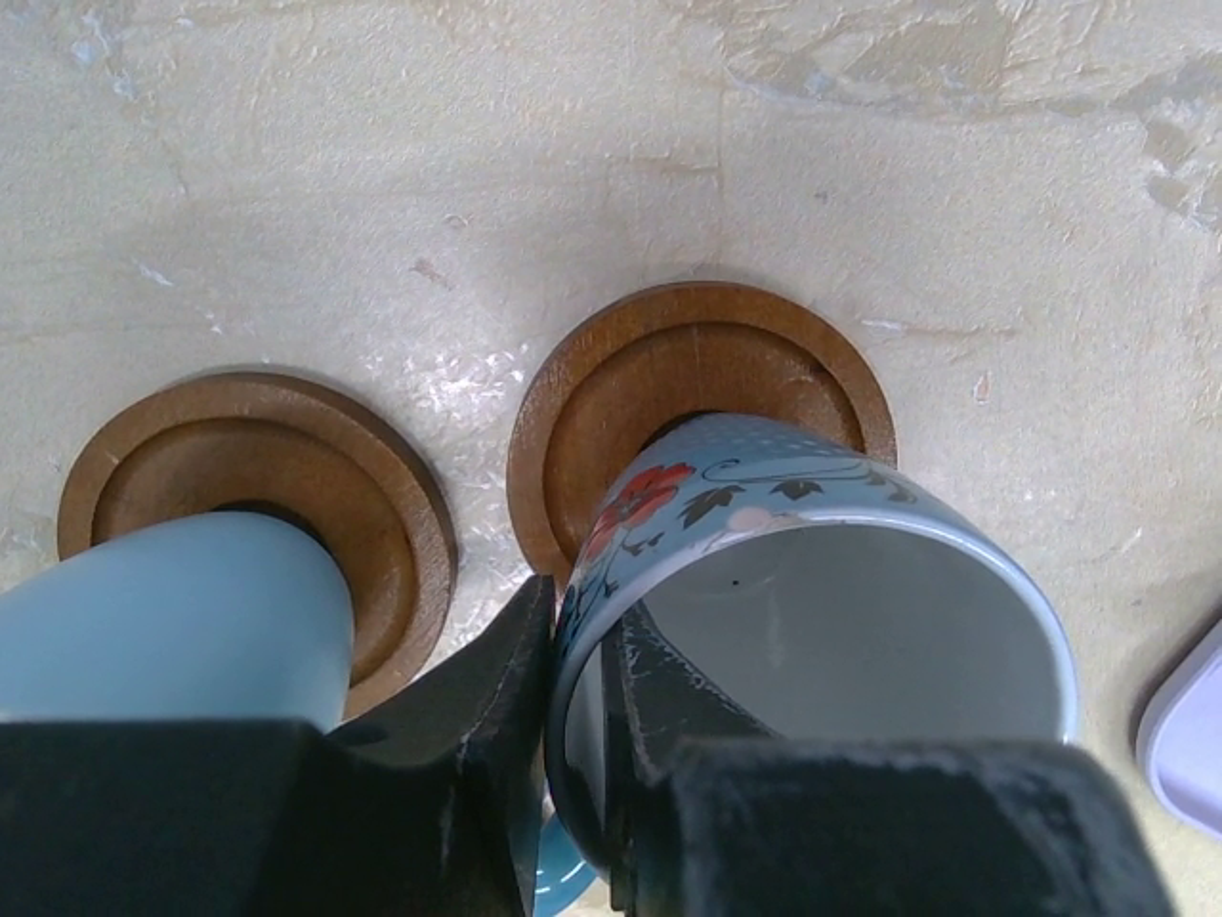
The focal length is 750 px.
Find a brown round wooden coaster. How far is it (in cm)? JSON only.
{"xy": [287, 447], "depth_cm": 20.2}
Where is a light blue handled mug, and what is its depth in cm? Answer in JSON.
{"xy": [829, 593], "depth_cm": 18.5}
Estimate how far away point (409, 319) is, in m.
0.201
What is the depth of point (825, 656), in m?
0.177
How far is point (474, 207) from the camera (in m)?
0.193
